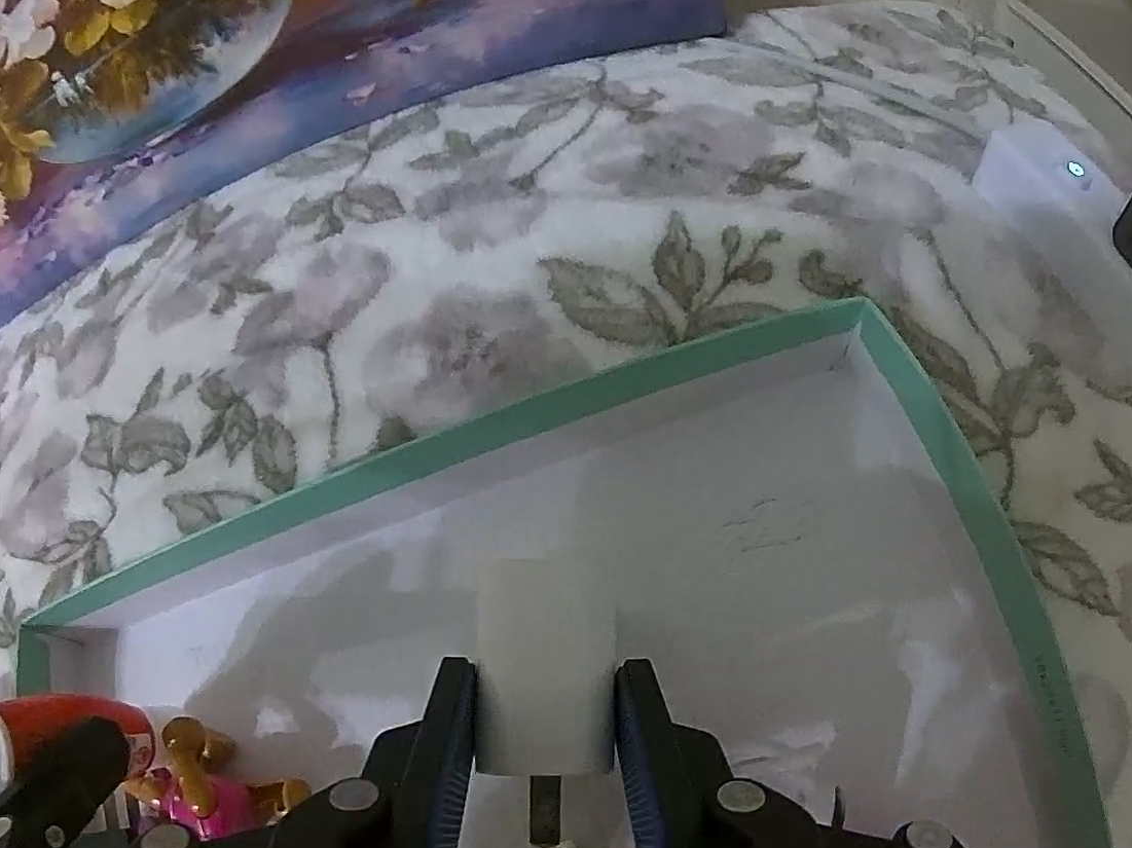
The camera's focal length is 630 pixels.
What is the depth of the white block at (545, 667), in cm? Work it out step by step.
Real size ~ 2.5 cm
Opposite edges: (479, 667), (614, 667)
Size in the image = 614 - 479 = 135 px
Depth = focal length * real size / size in the image = 630 * 2.5 / 135 = 11.7 cm
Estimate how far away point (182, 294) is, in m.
0.253
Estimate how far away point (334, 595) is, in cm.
17.6
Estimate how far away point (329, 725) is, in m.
0.163
